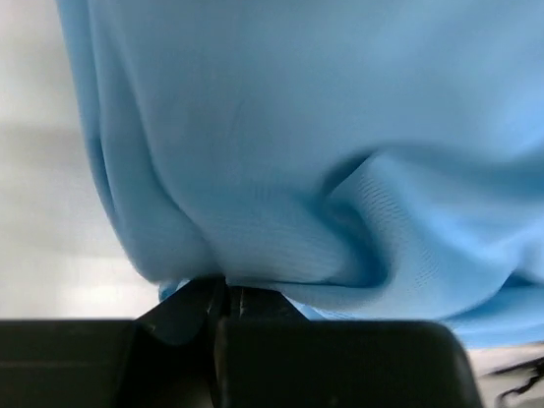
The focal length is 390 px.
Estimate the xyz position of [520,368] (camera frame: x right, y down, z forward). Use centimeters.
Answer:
(26.9, 17.8, 42.6)

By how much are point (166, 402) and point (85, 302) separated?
158 millimetres

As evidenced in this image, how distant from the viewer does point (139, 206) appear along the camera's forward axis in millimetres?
117

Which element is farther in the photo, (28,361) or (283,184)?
(283,184)

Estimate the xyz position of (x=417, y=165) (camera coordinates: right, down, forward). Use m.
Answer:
(0.046, -0.012, 0.125)

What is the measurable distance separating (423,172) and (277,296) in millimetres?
66

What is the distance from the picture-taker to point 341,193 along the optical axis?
0.407 ft

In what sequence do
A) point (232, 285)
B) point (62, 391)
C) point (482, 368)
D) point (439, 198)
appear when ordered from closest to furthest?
point (62, 391) < point (232, 285) < point (439, 198) < point (482, 368)

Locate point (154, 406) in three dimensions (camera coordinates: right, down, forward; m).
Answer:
(-0.014, 0.023, 0.043)

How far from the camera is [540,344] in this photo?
37.4 cm

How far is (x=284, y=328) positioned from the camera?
0.034 metres

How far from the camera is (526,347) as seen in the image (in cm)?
37.6

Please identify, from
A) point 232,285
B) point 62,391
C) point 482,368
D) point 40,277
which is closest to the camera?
point 62,391

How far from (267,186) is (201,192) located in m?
0.020

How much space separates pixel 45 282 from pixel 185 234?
3.57 inches

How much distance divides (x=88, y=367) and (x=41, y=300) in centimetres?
17.8

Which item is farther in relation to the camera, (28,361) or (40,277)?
(40,277)

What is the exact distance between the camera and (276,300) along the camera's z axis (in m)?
0.092

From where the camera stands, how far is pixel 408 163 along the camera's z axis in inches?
4.90

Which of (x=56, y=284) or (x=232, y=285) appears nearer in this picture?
(x=232, y=285)

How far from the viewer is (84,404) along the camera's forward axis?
0.029 m

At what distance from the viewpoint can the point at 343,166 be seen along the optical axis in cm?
12.3

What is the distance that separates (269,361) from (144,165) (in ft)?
0.304
